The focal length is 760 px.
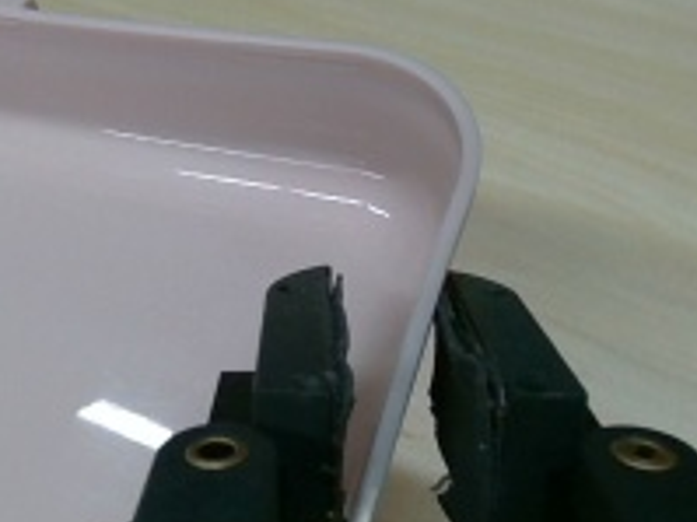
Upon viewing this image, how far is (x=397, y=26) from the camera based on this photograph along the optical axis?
0.888ft

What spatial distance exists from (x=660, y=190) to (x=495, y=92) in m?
0.060

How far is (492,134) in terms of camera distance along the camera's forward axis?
241 millimetres

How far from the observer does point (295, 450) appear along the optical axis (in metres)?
0.078

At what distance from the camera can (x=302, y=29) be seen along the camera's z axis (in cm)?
27.6

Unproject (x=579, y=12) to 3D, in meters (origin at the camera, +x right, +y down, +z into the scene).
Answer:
(0.078, -0.084, 0.263)

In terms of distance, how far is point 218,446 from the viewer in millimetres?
73

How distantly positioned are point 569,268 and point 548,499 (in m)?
0.146

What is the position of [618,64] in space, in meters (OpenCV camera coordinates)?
(0.086, -0.063, 0.249)

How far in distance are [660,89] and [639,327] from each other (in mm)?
83

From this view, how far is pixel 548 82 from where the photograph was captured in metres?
0.249

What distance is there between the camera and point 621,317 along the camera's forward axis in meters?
0.205

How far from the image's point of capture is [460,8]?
27.1cm

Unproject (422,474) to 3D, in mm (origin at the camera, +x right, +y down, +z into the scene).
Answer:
(18, 54, 190)

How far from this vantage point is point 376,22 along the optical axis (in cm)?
27.3
